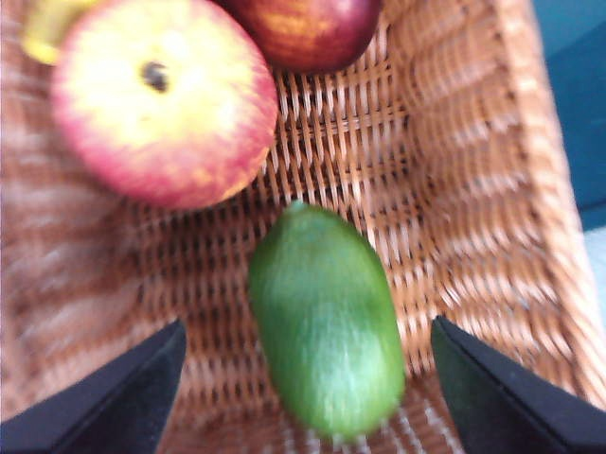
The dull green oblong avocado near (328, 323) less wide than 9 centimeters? yes
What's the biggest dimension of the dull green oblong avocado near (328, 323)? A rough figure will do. 8 centimeters
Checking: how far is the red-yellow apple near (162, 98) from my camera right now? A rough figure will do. 12 centimeters
